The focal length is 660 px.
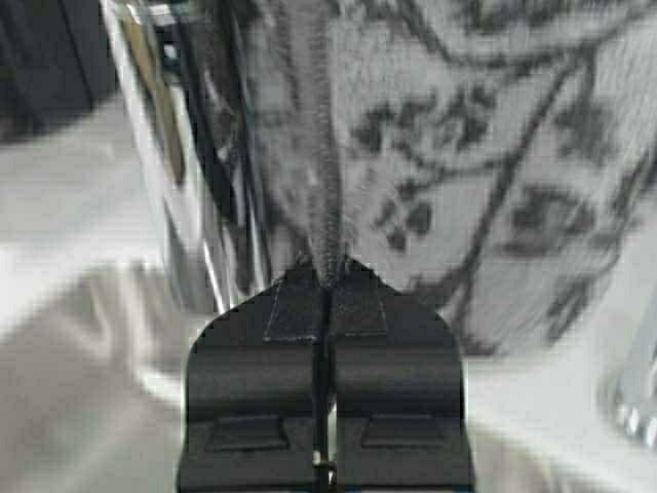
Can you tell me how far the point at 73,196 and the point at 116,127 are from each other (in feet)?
0.244

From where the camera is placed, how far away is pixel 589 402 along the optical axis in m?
0.351

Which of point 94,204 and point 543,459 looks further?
point 94,204

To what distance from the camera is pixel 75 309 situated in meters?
0.444

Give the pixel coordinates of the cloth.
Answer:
(461, 155)

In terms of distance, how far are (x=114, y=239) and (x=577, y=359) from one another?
313mm

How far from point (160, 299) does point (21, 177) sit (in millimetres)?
165

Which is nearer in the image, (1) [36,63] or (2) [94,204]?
(1) [36,63]

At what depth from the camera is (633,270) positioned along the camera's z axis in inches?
13.94

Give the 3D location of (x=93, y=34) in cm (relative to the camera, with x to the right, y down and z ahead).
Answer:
(-15.8, -11.8, 39.9)

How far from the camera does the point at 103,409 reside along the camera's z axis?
19.56 inches

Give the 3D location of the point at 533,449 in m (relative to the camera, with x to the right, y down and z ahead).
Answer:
(0.089, 0.111, 0.335)

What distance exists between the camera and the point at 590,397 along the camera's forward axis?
0.352 meters

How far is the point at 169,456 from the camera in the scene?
1.611ft

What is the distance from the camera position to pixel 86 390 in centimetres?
48.1

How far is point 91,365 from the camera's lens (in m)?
0.474

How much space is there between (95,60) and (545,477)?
348mm

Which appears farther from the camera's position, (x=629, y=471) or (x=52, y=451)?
(x=52, y=451)
